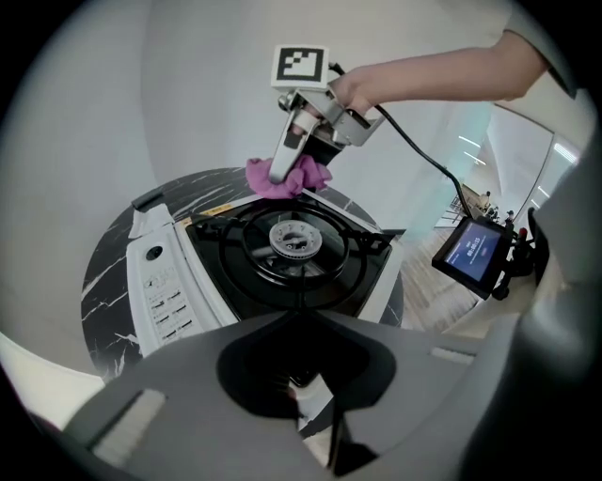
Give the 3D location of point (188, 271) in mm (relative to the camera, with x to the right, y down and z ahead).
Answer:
(-110, 31, 118)

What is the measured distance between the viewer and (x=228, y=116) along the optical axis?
1.842 feet

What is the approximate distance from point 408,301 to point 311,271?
1578mm

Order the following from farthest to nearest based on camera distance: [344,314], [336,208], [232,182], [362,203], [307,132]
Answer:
[362,203] → [232,182] → [336,208] → [307,132] → [344,314]

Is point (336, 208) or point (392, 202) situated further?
point (392, 202)

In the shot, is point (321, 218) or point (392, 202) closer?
point (321, 218)

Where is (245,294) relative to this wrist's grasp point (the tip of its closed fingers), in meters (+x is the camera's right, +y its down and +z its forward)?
(-0.056, -0.006, 0.007)

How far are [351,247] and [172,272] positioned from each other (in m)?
0.210

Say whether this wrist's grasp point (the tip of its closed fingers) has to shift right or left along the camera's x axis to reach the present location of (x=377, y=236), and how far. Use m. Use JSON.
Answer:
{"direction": "right", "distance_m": 0.102}

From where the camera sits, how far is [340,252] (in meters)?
0.176

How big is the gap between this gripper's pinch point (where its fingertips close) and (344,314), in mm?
40

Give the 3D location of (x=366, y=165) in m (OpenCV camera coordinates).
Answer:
(0.522, -0.593, 0.986)

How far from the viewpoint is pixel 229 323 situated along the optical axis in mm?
95

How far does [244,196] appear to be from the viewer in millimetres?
395

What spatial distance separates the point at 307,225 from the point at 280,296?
11.1cm

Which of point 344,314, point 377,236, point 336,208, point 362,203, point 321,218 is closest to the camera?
point 344,314

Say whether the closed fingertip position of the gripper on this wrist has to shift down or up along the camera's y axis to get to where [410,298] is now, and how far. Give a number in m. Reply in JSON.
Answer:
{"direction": "down", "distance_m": 0.540}

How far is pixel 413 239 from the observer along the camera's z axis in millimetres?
1846

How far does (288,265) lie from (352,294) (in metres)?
0.077

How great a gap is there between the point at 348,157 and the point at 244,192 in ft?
2.821

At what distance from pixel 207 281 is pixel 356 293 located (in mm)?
147

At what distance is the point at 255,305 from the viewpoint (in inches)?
4.38

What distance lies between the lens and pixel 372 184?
44.00 inches

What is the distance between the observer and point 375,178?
42.70 inches

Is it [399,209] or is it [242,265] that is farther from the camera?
[399,209]

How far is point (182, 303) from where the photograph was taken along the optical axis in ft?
0.309

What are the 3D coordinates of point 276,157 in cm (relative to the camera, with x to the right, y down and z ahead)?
(-3.3, -11.4, 17.5)
